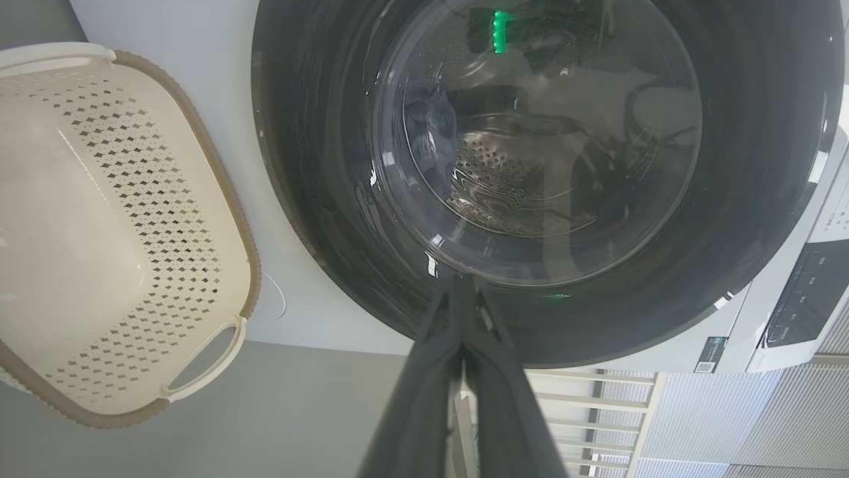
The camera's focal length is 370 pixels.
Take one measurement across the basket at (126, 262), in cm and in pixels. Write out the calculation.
True size ≈ 30.3 cm
Endpoints: (126, 52), (126, 425)
Apparent size = 425 − 52 = 373 px
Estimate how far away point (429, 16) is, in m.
0.300
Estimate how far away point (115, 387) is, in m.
0.310
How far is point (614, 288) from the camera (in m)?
0.356
